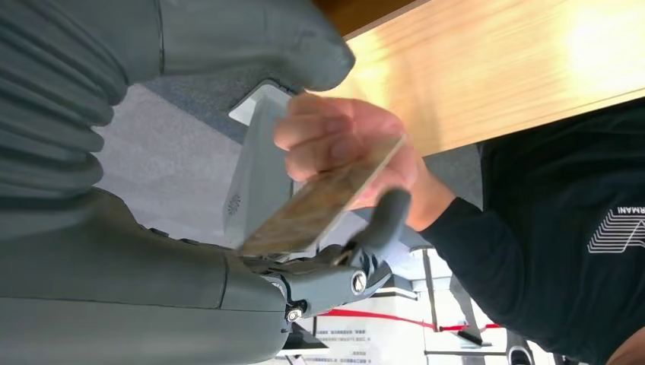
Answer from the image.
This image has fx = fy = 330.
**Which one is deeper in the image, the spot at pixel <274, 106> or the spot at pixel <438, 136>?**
When the spot at pixel <438, 136> and the spot at pixel <274, 106> are compared by camera distance, the farther is the spot at pixel <274, 106>.

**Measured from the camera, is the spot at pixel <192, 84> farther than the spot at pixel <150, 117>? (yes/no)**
no

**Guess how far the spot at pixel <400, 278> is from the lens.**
From where the picture was taken, the spot at pixel <400, 278> is about 4.91 meters away.

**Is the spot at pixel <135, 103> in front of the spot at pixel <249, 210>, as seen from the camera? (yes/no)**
no

